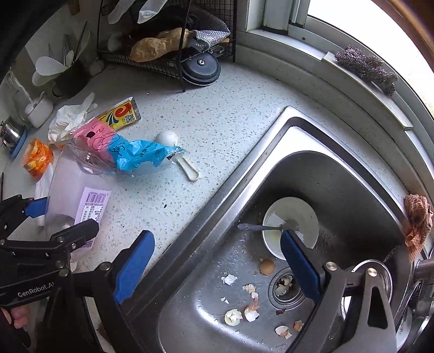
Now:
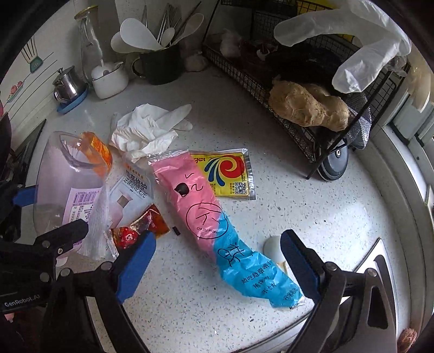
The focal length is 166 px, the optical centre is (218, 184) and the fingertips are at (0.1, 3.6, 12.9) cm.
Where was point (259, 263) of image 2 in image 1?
[144, 147]
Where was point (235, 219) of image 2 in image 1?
[130, 137]
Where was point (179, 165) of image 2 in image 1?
[88, 125]
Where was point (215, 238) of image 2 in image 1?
[109, 145]
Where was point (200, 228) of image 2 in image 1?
[99, 145]
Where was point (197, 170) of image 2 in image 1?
[100, 122]
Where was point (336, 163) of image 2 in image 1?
[203, 69]
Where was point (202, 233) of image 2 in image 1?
[100, 147]
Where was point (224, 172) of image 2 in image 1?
[117, 115]
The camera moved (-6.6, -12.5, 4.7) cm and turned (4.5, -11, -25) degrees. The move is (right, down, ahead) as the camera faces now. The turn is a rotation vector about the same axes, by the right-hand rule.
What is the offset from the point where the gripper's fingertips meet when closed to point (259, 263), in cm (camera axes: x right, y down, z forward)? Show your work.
Same point in image 1: (144, 147)
Lens distortion: too large to triangulate
Estimated depth: about 13.8 cm
Right of the camera: about 3.9 cm
Down from the camera: about 7.3 cm
Offset = (right, down, depth) - fingertips = (3.9, 7.3, 13.8) - (0.1, 3.6, 12.9) = (3.8, 3.7, 0.9) cm
Between the fingers? no
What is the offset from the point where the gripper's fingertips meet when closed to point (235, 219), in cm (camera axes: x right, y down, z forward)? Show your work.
Same point in image 1: (130, 137)
Lens distortion: too large to triangulate
Estimated depth: about 18.0 cm
Right of the camera: about 2.0 cm
Down from the camera: about 3.9 cm
Offset = (right, down, depth) - fingertips = (2.0, 3.9, 18.0) - (0.1, 3.6, 12.9) = (1.9, 0.3, 5.1) cm
Between the fingers? no
